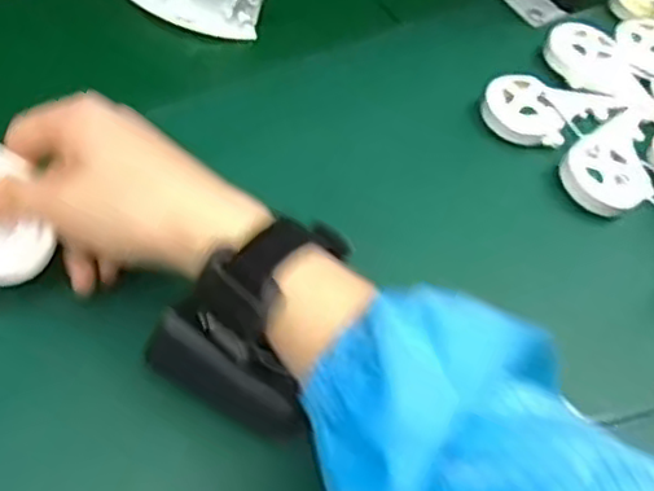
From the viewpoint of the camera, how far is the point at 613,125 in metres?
0.51

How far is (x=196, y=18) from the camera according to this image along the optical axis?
0.50 m

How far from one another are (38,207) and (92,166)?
0.106 feet

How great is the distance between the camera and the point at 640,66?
20.83 inches

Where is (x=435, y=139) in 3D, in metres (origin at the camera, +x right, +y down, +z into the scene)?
(0.063, -0.065, 0.496)

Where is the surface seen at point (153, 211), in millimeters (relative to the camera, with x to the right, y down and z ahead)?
(-71, -14, 317)

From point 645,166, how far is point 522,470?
27.5 cm

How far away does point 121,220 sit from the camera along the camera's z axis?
1.038 feet

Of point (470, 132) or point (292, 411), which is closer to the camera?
point (292, 411)

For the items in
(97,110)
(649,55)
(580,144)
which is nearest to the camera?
(97,110)

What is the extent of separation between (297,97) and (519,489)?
300 millimetres

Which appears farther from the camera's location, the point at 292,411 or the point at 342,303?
the point at 292,411

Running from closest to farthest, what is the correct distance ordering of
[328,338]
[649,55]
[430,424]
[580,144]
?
1. [430,424]
2. [328,338]
3. [580,144]
4. [649,55]

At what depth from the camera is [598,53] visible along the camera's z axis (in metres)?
0.53

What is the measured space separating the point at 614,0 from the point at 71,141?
406mm

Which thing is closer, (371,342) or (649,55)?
(371,342)

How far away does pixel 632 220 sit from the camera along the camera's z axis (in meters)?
0.47

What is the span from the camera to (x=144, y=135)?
1.107 ft

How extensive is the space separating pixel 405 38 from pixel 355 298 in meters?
0.28

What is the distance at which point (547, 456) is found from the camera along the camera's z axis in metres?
0.27

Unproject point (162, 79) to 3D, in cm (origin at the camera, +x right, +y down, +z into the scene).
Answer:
(-10.3, -10.3, 48.3)

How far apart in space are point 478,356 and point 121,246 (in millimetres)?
143

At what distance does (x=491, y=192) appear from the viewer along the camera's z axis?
0.49 m
